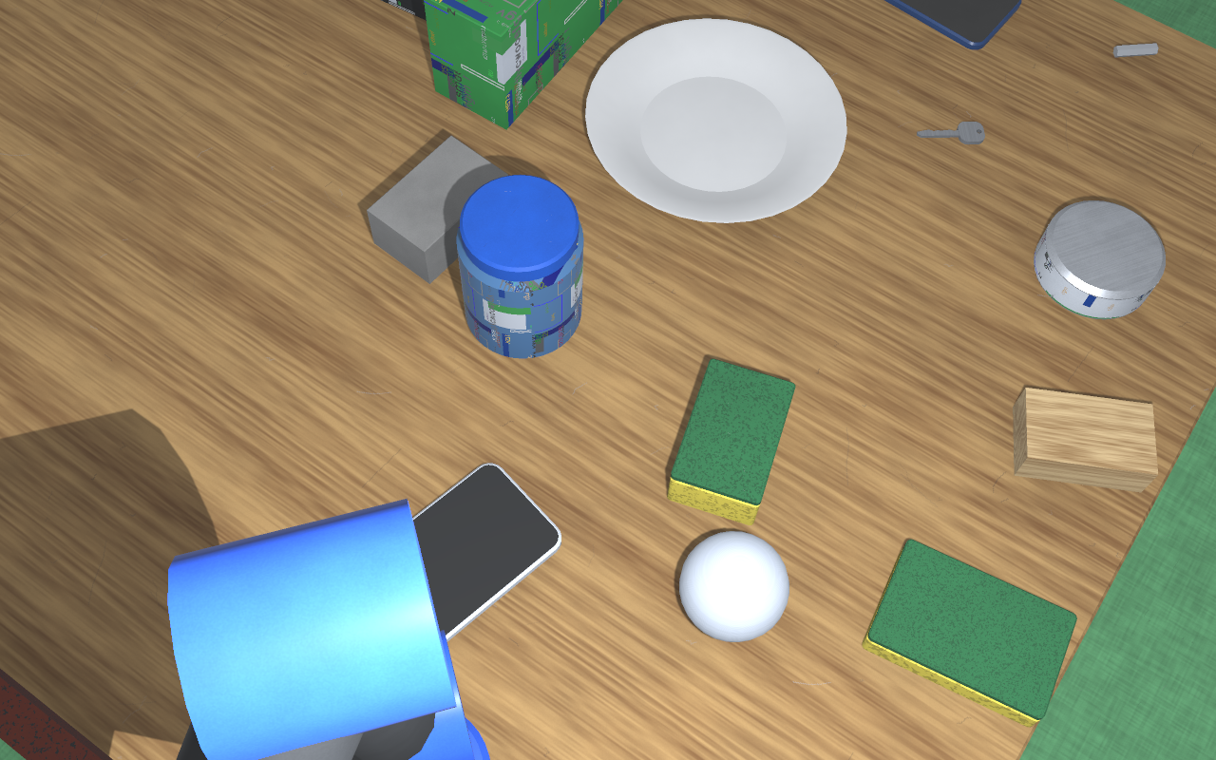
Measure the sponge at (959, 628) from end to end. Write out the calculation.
Actual size: about 11.3 cm
Opposite edges: (883, 593), (1058, 673)
Size in the image = sqrt((1058 - 883)^2 + (673 - 593)^2) = 192 px
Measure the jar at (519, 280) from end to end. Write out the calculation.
Actual size: about 12.6 cm
Opposite edges: (519, 175), (519, 357)
Size in the image = 357 - 175 = 182 px
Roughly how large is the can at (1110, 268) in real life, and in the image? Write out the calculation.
Actual size: about 8.2 cm
Opposite edges: (1048, 226), (1148, 293)
Size in the image = sqrt((1148 - 1048)^2 + (293 - 226)^2) = 120 px
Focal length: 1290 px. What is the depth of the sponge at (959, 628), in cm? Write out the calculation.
Distance from the camera = focal length * actual size / size in the image = 1290 * 11.3 / 192 = 75.9 cm
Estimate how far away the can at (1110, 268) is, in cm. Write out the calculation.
Distance from the camera = focal length * actual size / size in the image = 1290 * 8.2 / 120 = 88.1 cm
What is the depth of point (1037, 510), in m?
0.851
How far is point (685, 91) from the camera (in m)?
1.010
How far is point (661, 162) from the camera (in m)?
0.975
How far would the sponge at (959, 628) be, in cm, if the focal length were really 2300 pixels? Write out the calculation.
Distance from the camera = focal length * actual size / size in the image = 2300 * 11.3 / 192 = 135.4 cm
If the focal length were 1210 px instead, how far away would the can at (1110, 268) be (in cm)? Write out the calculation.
Distance from the camera = focal length * actual size / size in the image = 1210 * 8.2 / 120 = 82.7 cm
